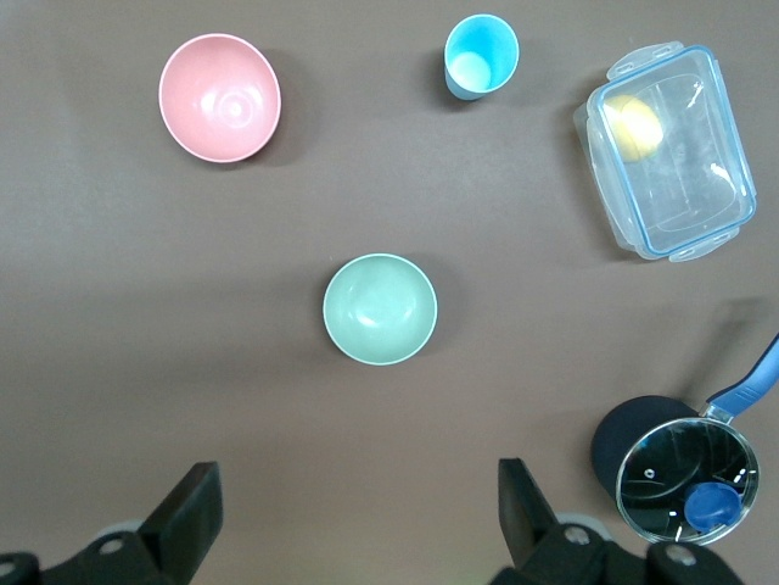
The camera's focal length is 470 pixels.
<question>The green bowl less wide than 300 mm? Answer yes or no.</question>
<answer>Yes</answer>
